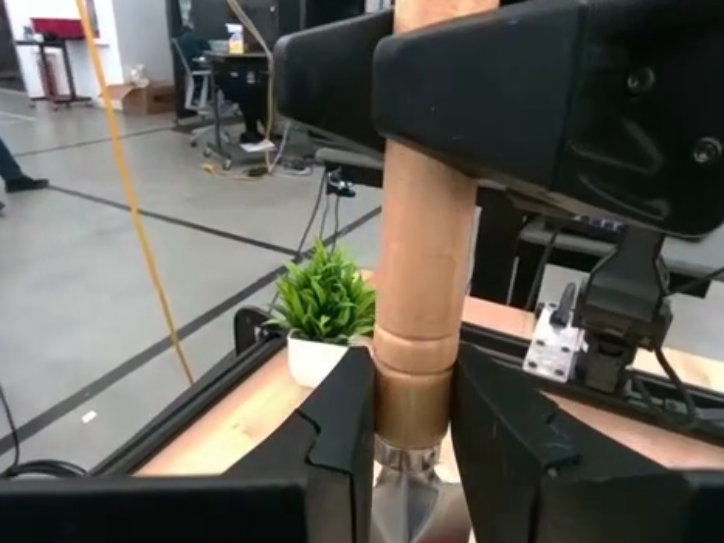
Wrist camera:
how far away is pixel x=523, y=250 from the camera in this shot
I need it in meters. 0.907
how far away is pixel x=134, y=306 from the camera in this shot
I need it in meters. 2.364
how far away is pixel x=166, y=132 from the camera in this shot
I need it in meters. 5.682
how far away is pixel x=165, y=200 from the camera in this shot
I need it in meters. 3.722
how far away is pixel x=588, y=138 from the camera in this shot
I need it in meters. 0.087
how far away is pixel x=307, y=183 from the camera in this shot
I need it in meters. 4.333
